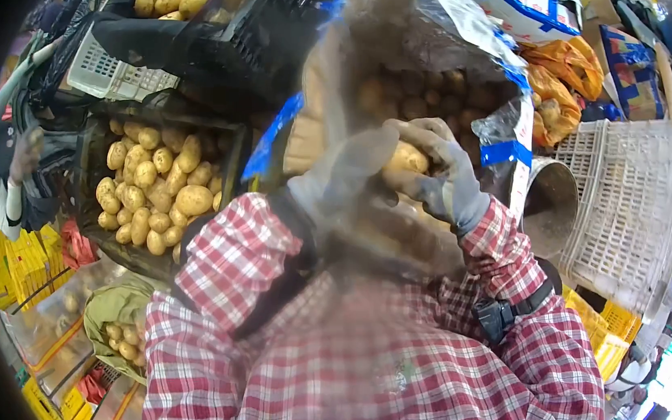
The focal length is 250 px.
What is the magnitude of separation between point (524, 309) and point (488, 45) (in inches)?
15.80

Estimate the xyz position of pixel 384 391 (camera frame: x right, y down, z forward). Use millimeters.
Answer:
(40, 164, 179)

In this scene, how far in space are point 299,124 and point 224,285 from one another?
20.3 centimetres

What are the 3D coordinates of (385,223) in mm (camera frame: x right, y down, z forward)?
(73, 20, 364)

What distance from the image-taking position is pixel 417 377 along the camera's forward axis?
0.590 ft

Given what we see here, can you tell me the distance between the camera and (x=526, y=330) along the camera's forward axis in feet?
0.665

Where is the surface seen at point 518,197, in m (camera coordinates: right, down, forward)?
(0.322, -0.022, 0.358)

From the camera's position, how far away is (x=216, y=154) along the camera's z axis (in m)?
0.575

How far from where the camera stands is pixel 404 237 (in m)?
0.369

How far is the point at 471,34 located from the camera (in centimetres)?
28.0

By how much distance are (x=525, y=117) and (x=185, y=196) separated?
723mm

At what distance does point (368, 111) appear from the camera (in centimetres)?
60.3

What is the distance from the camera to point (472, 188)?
9.55 inches

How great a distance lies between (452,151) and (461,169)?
0.072ft

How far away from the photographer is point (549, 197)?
0.540 metres

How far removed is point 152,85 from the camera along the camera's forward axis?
518 millimetres

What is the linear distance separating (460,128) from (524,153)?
233 millimetres
